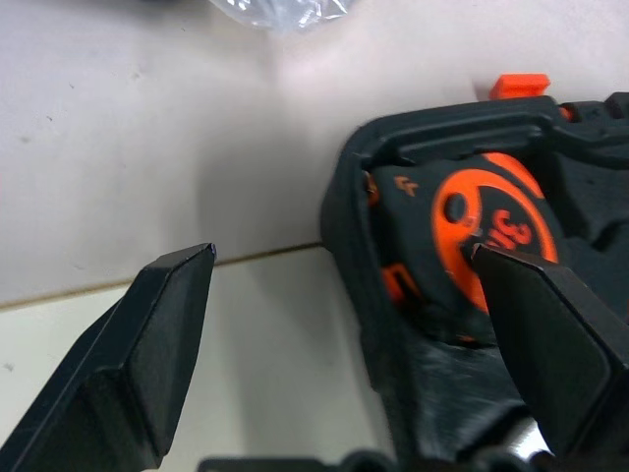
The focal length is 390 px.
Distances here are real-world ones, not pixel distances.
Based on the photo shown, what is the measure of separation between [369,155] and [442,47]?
107 millimetres

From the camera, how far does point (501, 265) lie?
9.0 cm

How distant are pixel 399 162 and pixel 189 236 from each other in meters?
0.071

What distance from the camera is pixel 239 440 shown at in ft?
0.355

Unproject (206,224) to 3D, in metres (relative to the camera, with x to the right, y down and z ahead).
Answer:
(-0.035, -0.005, 0.127)

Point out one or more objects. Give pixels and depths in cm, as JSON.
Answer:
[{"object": "orange tape measure", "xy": [491, 211], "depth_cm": 11.7}]

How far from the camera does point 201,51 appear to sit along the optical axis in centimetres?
14.8

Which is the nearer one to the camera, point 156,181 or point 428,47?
point 156,181

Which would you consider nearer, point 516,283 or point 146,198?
point 516,283

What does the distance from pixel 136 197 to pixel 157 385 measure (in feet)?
0.249

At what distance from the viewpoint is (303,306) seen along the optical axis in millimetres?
125

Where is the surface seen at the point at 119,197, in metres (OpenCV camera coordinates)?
(-0.063, -0.014, 0.123)

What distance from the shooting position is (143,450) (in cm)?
6.8

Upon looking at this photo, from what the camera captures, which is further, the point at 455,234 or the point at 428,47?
the point at 428,47

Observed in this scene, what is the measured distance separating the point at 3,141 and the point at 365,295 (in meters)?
0.121

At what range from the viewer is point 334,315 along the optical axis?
0.126m

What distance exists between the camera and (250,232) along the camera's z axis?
0.129m

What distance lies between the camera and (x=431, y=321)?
0.331 ft
